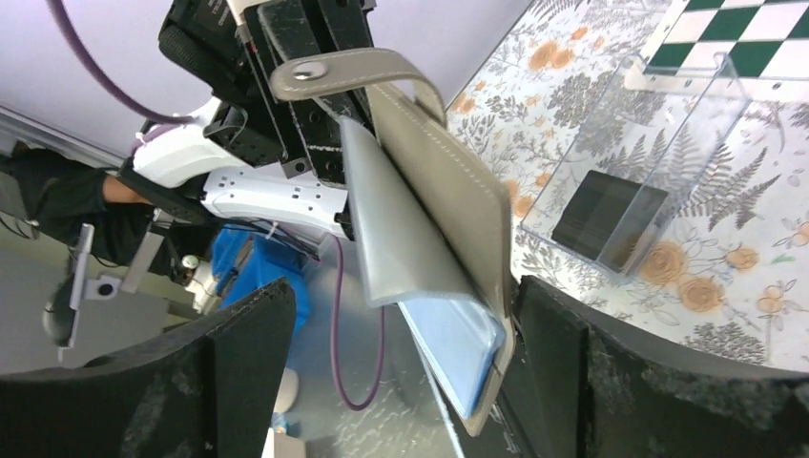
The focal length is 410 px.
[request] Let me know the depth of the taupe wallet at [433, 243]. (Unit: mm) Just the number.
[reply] 134
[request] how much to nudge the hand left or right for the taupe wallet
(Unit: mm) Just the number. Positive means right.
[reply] 9
